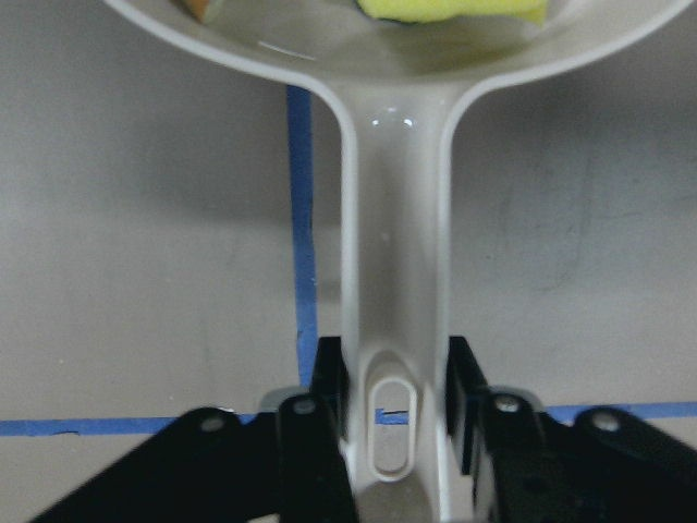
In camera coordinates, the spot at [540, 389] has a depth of 256 mm.
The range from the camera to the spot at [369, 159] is 161 mm.
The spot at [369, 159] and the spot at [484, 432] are 92 mm apart.
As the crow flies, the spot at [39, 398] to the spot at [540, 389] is 249 mm.
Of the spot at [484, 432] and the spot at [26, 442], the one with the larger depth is the spot at [26, 442].
